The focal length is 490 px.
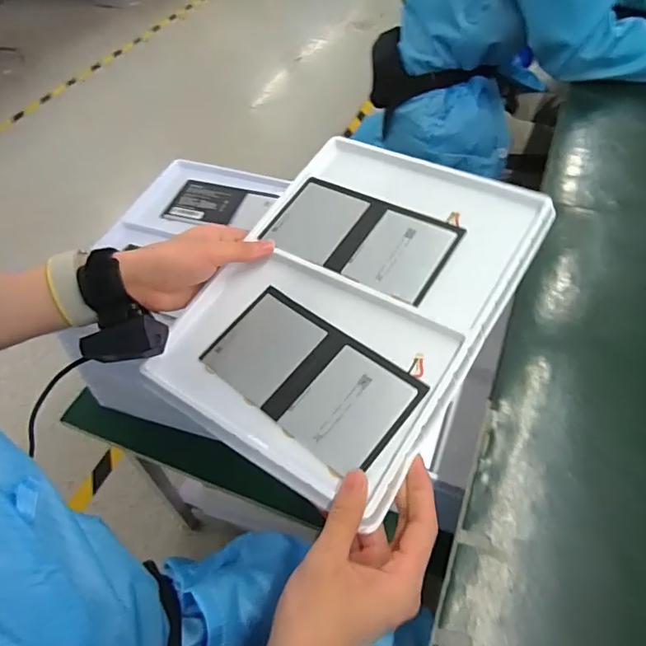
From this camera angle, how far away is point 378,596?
289 millimetres

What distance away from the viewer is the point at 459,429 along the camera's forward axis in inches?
22.71

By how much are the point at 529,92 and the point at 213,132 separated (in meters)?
1.566

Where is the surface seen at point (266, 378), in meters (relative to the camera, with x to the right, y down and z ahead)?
(-0.046, 0.045, 0.403)

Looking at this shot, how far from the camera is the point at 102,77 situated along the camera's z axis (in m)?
2.440

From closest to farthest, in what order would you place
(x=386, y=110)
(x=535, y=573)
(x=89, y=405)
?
(x=535, y=573)
(x=89, y=405)
(x=386, y=110)

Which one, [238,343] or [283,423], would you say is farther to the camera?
[238,343]

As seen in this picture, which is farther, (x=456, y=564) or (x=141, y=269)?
(x=141, y=269)

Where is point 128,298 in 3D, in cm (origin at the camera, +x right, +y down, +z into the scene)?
(-16.5, -2.1, 41.7)

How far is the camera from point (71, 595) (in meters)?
0.273

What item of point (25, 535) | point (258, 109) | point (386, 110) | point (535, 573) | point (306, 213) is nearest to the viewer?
point (25, 535)

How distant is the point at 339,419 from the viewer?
37.0 cm

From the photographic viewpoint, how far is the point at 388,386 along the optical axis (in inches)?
14.80

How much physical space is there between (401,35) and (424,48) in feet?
0.358

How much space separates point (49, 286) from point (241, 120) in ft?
6.885

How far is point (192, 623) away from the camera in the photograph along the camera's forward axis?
39.9 centimetres

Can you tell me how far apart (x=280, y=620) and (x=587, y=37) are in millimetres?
909

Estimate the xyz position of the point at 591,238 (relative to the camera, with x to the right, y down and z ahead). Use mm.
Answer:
(310, -98, 571)

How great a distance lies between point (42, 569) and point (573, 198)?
0.658m

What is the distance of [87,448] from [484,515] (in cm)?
107.8

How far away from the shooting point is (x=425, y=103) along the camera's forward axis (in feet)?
3.315

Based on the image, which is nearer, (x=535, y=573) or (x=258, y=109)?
(x=535, y=573)

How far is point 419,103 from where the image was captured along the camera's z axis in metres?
1.016
